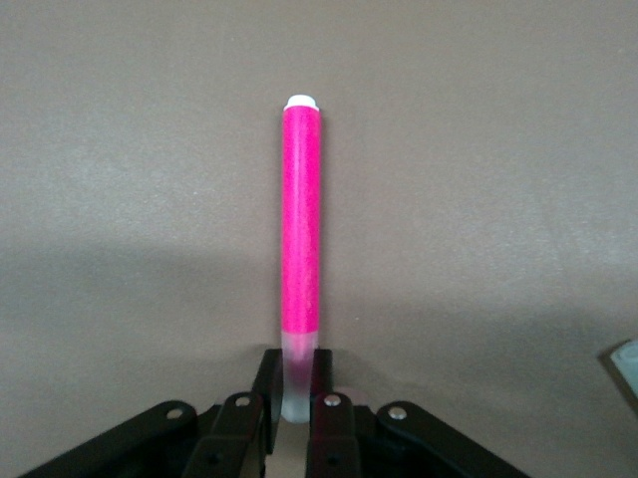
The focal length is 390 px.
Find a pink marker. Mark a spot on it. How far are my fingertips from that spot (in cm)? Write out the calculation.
Where the fingertips would meet: at (297, 389), depth ≈ 16.4 cm
Pink marker: at (302, 117), depth ≈ 14.8 cm
Ahead = object depth − fingertip depth = 14.8 − 16.4 = -1.6 cm
Right of the fingertips ≈ 0.3 cm
Down from the fingertips ≈ -11.1 cm
Distance = √(ahead² + right² + down²) = √((-1.6)² + 0.3² + (-11.1)²) = 11.2 cm
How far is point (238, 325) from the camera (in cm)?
16.6
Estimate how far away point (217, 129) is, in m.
0.170
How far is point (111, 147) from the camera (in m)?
0.172
